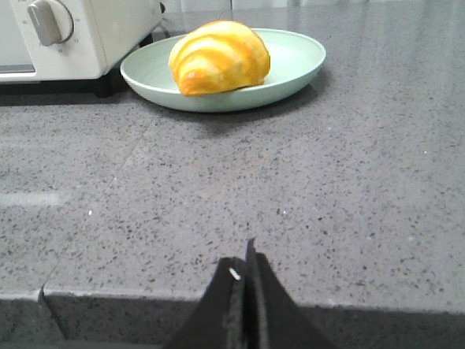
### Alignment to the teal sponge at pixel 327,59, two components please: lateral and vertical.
Not in frame.

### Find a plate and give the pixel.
294,66

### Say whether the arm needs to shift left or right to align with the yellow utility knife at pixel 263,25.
Can't see any yellow utility knife.

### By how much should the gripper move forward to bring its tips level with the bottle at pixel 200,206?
No bottle in this image.

